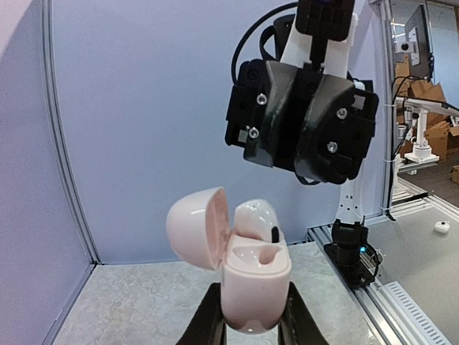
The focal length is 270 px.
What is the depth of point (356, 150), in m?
0.169
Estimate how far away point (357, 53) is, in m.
0.733
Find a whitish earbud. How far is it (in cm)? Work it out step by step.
Position in the image: (255, 221)
Opposite edges: (234, 221), (276, 221)
Span in the image = 276 - 234 = 42 px
True span ≈ 1.5 cm
Depth = focal length · true span / span in the image = 270 · 1.5 / 42 = 9.6 cm
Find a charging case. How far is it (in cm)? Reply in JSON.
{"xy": [255, 266], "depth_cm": 6.9}
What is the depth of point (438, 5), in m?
3.373
